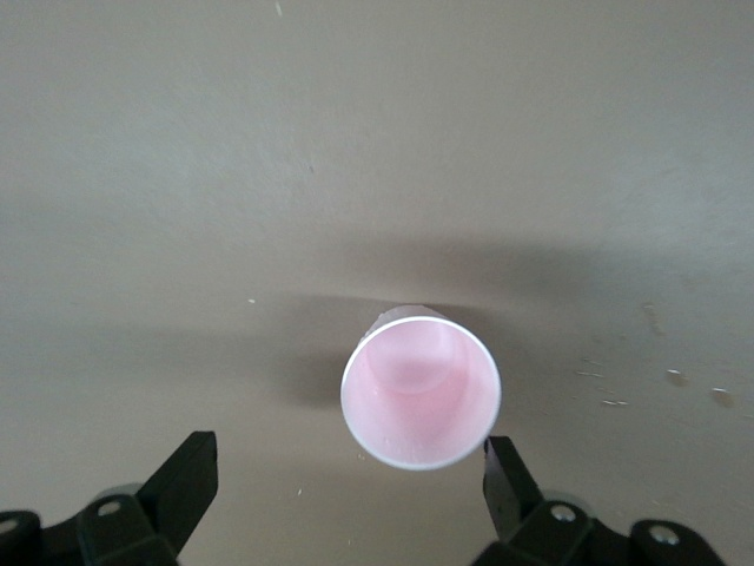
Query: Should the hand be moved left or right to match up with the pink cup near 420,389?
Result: Right.
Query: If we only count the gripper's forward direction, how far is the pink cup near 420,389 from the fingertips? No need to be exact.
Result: 137 millimeters ahead.
